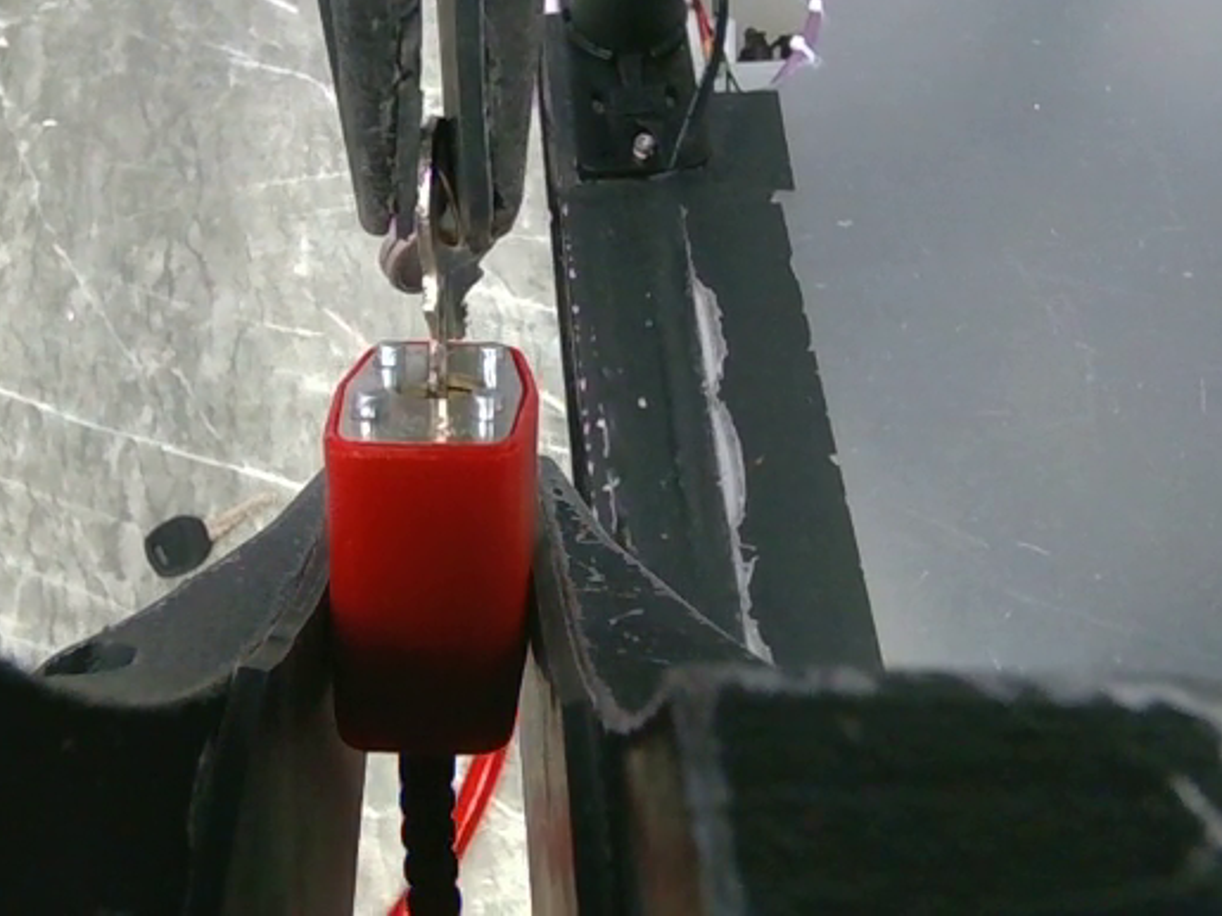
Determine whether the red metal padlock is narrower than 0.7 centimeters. No.
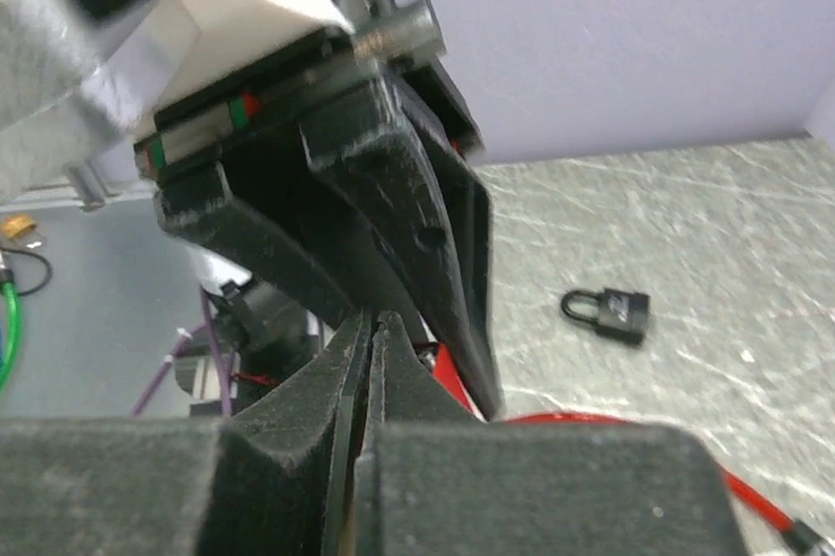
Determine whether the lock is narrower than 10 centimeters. Yes.
